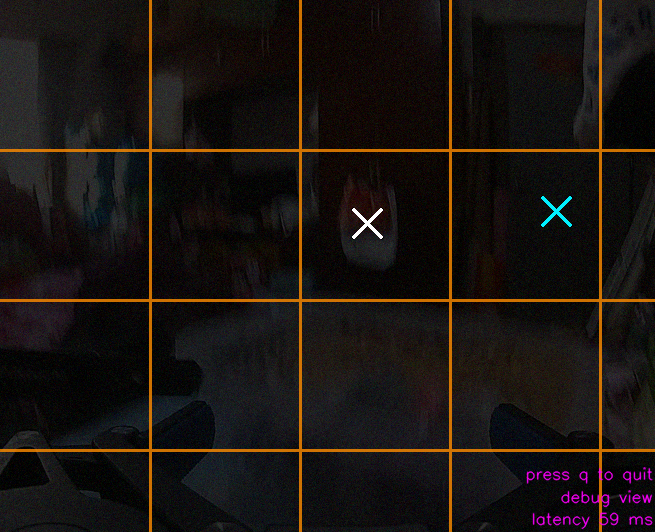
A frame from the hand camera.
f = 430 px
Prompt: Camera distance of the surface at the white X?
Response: About 2.39 meters.

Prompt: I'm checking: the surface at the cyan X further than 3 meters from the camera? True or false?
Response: False.

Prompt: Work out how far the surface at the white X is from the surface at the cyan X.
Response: About 1.11 meters.

